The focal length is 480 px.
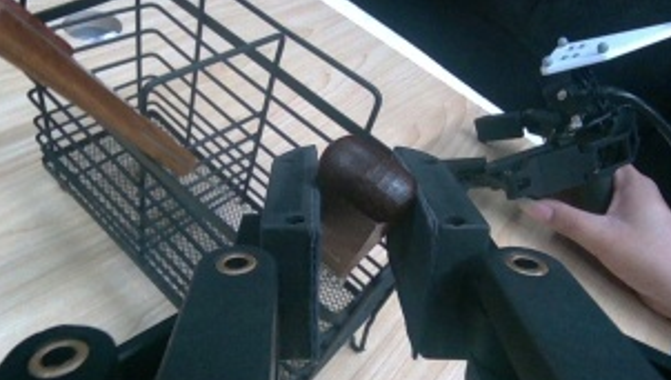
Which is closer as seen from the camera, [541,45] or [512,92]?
[541,45]

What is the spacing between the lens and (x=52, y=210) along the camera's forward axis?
0.29 m

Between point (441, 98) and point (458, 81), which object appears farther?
point (458, 81)

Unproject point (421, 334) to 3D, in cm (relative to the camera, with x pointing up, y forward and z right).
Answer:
(-2.5, 8.5, 1.5)

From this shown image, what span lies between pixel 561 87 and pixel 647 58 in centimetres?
94.0

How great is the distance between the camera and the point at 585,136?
339 millimetres

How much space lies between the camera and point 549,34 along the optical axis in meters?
1.19

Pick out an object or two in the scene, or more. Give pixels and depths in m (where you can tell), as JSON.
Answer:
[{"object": "basket", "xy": [172, 130]}, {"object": "wooden handle", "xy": [369, 176], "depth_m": 0.091}]

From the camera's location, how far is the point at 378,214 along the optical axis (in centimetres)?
9.2

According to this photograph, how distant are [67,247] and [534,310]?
11.04 inches

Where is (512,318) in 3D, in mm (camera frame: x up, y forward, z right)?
(-17, 64, 23)

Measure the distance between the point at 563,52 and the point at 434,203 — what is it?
313 mm

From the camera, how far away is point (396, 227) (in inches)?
3.93

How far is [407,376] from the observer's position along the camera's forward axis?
28.4 centimetres

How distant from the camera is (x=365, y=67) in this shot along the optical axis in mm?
484

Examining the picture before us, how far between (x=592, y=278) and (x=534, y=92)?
1021mm

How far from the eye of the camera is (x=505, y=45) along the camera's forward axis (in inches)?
50.33

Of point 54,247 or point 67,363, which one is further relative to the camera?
point 54,247
